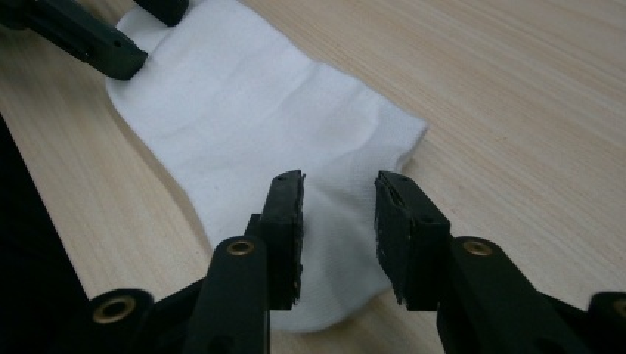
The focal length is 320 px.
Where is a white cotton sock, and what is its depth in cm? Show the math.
Pixel: (242, 112)
Opposite edges: (191, 199), (355, 78)
Apparent size = sqrt((355 - 191)^2 + (199 - 78)^2) = 204 px
True size: about 8.0 cm
Depth = focal length * true size / apparent size = 320 * 8.0 / 204 = 12.5 cm
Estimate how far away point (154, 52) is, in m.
0.16
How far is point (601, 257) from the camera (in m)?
0.11
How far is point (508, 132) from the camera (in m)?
0.13
